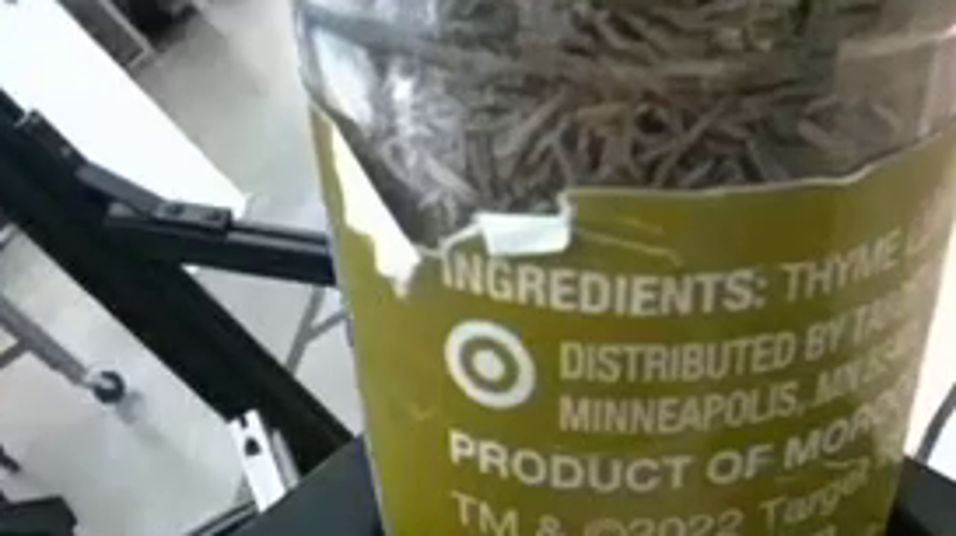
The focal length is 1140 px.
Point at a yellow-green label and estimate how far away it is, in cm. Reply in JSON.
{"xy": [642, 359], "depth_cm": 6.4}
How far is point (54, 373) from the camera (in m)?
4.223
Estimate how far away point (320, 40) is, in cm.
6.3
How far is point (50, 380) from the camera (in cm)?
428.6
